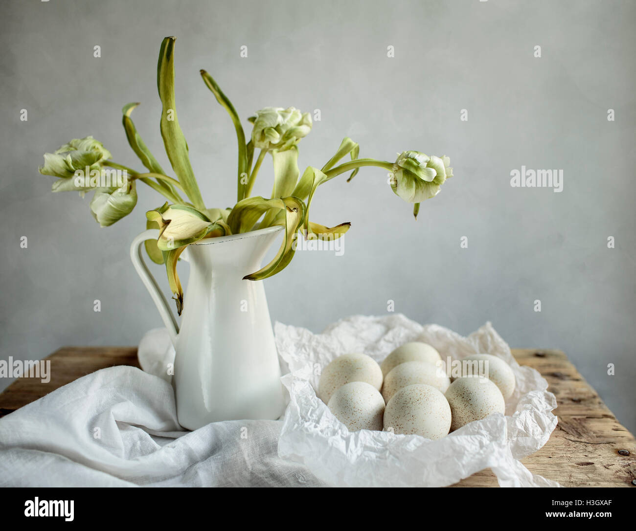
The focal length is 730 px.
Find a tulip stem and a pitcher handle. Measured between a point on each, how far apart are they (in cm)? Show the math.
Tulip stem: pixel (151, 182), depth ≈ 62.6 cm
Pitcher handle: pixel (153, 282), depth ≈ 64.0 cm
Gap across the image ≈ 8.6 cm
Depth gap = 64.0 − 62.6 = 1.4 cm
Total distance = √(gap across the image² + depth gap²) = √(8.6² + 1.4²) = 8.7 cm
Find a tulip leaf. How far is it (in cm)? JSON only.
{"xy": [172, 123], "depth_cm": 61.3}
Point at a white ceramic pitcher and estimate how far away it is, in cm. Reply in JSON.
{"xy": [220, 331], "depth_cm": 60.7}
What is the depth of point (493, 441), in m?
0.544
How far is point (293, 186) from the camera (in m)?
0.624
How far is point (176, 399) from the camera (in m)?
0.640
